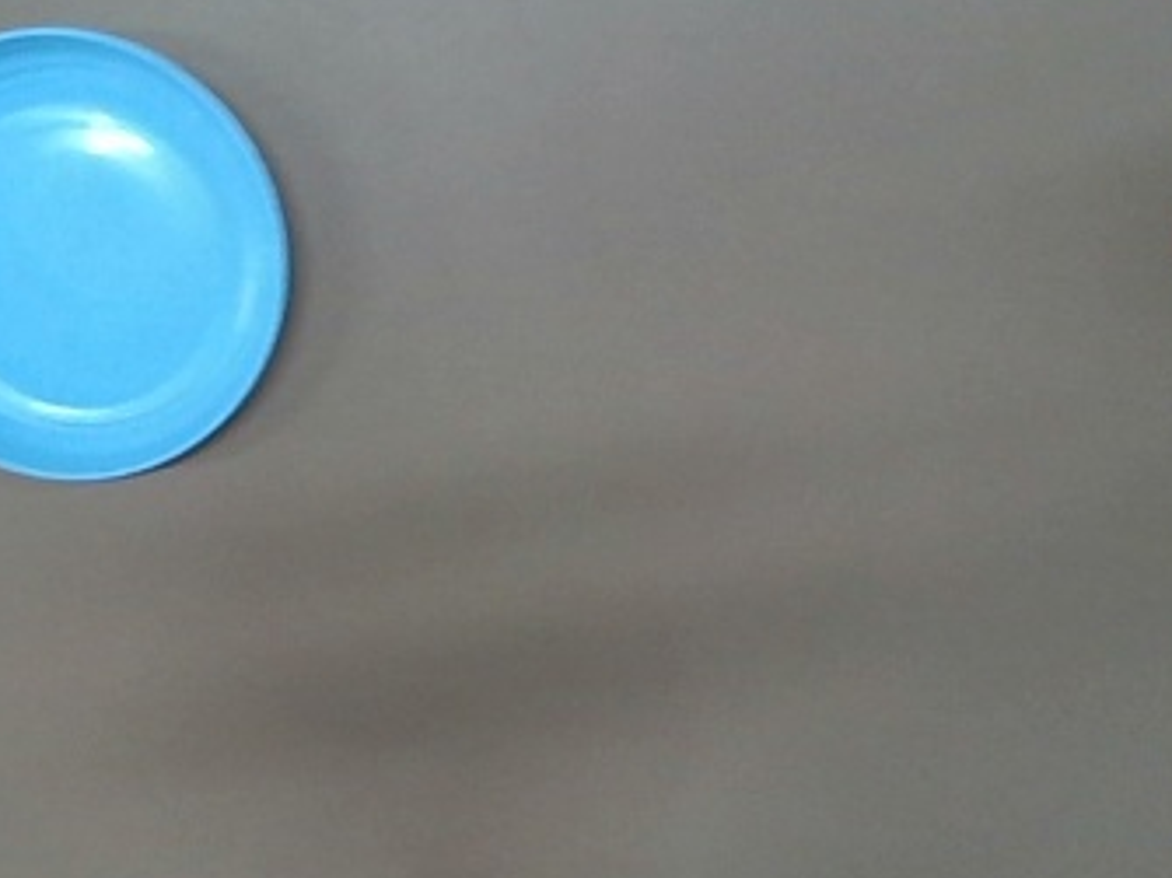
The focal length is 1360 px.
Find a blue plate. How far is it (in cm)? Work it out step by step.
Location: (64, 225)
Endpoints: (64, 29), (64, 477)
Span in pixels = 477 - 29 = 448 px
Actual span ~ 19.7 cm
Depth = focal length * actual span / span in pixels = 1360 * 19.7 / 448 = 59.8 cm
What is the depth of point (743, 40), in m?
0.59
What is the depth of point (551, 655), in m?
0.66
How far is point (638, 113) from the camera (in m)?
0.60
